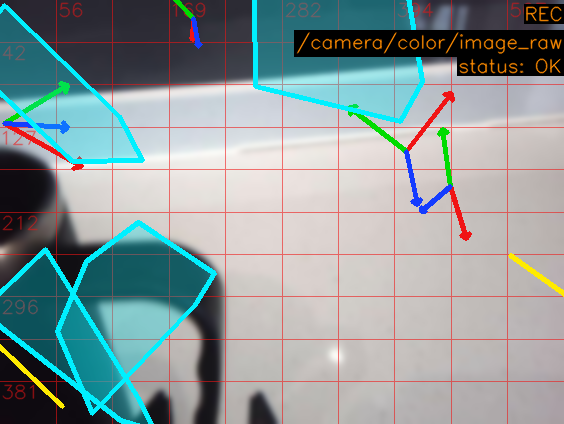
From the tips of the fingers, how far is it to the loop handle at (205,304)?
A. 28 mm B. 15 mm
A. 28 mm

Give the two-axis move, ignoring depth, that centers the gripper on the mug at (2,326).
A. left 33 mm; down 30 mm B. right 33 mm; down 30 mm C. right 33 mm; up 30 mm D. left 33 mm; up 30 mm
D. left 33 mm; up 30 mm

